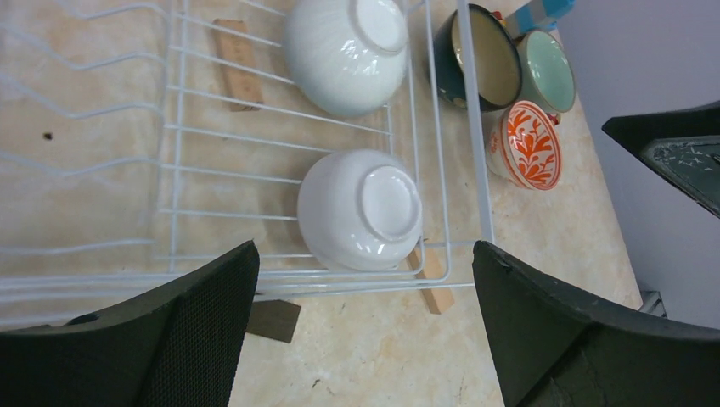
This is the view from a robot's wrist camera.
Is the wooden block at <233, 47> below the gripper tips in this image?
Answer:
no
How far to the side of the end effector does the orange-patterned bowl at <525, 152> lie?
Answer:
right by 218 mm
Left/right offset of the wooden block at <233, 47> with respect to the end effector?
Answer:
left by 110 mm
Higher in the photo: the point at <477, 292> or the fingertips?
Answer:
the fingertips
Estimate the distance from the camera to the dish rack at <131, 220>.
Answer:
252 mm
